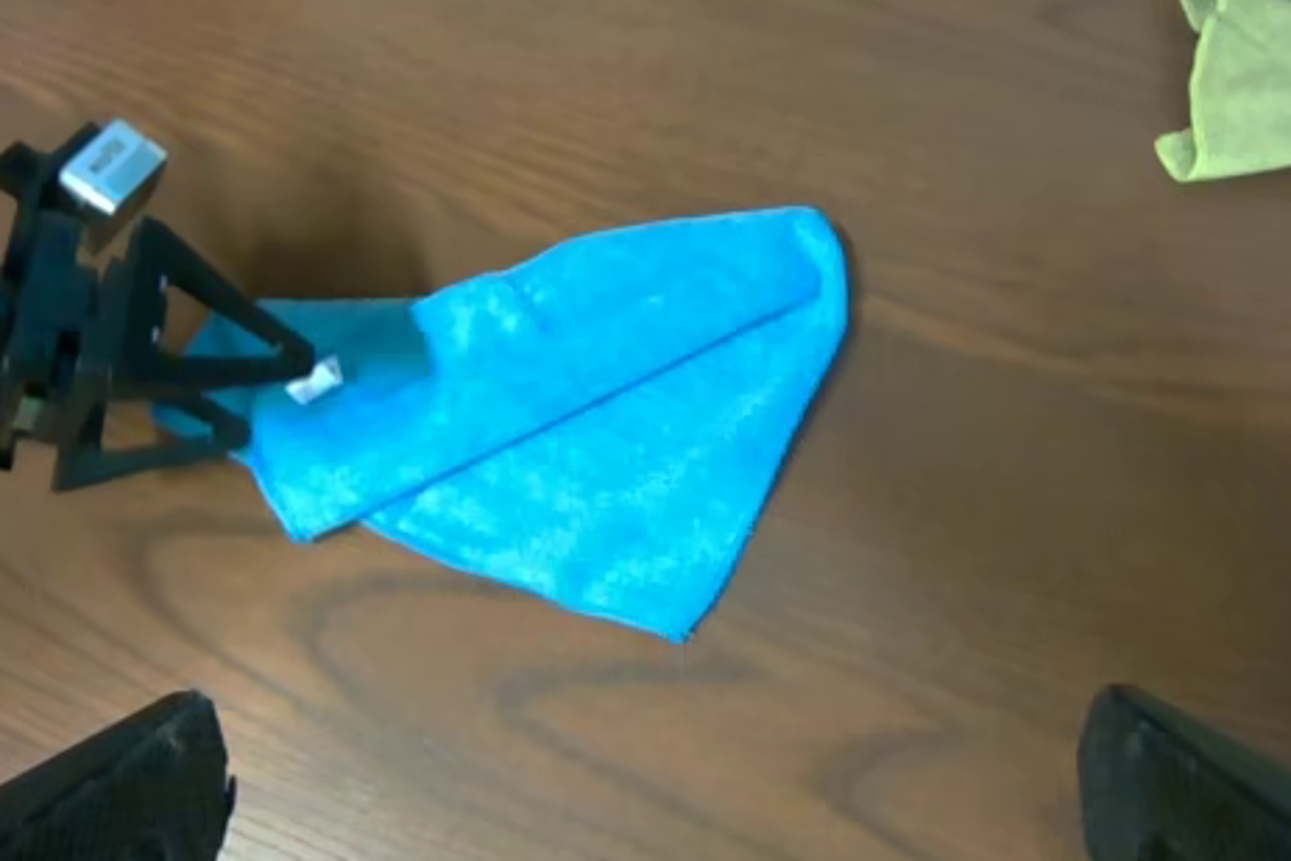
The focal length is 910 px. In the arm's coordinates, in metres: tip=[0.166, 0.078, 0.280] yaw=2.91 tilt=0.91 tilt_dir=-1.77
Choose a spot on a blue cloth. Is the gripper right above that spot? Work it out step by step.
Blue cloth: pixel (550, 430)
Where the gripper would land: (674, 857)
Gap right in the picture ≈ -0.056 m
Gap up in the picture ≈ 0.183 m
Picture right, in the arm's axes = (cos(yaw), sin(yaw)) = (cos(2.91), sin(2.91)) = (-0.973, 0.230)
Picture up, in the arm's axes = (-sin(yaw), cos(yaw)) = (-0.230, -0.973)
Move = gap right * picture right + gap up * picture up = -0.056 * (-0.973, 0.230) + 0.183 * (-0.230, -0.973) = (0.012, -0.191) m
Goal = tip + move = (0.166, 0.078) + (0.012, -0.191) = (0.178, -0.113) m
Distance to move = sqrt(0.012^2 + (-0.191)^2) = 0.191 m
Lined up (within 0.02 m)? 0.191 >= 0.02, so no
